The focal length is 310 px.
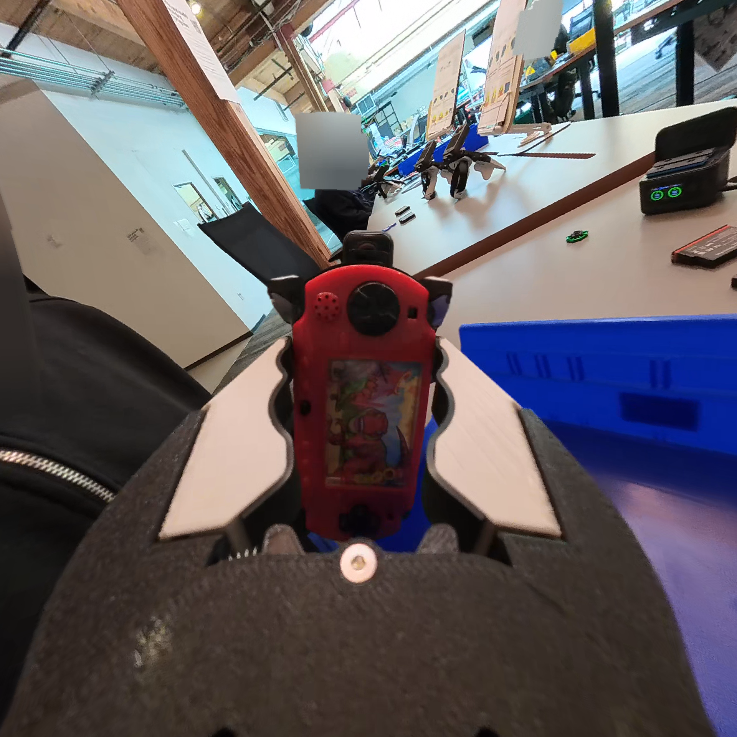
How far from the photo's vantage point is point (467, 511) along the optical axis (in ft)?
0.217

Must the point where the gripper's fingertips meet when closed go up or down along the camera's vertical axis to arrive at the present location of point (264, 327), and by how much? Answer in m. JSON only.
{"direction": "up", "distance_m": 0.567}

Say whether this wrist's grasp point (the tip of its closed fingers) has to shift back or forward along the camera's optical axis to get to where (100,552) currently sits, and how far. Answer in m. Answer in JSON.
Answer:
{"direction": "back", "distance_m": 0.095}

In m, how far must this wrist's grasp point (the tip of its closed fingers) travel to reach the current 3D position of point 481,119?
1.384

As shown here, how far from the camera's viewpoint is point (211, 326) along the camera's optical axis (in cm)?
412.4

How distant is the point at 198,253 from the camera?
12.810 ft

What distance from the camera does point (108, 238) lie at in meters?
3.434

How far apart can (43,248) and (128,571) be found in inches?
194.39

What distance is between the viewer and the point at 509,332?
9.88 inches

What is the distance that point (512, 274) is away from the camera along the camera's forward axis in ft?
1.664

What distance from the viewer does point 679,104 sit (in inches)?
86.51

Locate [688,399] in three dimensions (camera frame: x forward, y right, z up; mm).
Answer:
(194, 201, -19)

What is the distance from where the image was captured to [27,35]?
2.826 meters

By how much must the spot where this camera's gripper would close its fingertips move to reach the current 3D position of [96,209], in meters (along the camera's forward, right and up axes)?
(3.127, -2.888, 1.677)

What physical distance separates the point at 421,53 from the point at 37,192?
5.636 meters

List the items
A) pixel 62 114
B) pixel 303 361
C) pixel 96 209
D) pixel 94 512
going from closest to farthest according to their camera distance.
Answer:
pixel 303 361
pixel 94 512
pixel 62 114
pixel 96 209

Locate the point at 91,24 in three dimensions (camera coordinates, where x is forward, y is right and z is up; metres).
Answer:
(3.150, -2.818, 3.502)

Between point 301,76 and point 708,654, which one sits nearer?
point 708,654

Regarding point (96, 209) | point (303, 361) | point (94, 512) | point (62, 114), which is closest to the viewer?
point (303, 361)

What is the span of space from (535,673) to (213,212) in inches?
220.03

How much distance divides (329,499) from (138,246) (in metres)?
4.525

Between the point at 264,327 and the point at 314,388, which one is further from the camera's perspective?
the point at 264,327

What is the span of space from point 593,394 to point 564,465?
0.667ft

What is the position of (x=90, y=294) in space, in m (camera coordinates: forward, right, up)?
(3.629, -3.264, 0.863)

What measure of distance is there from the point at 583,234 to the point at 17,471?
66.0 centimetres

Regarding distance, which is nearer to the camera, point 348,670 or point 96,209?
point 348,670

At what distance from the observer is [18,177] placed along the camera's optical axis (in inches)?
118.96
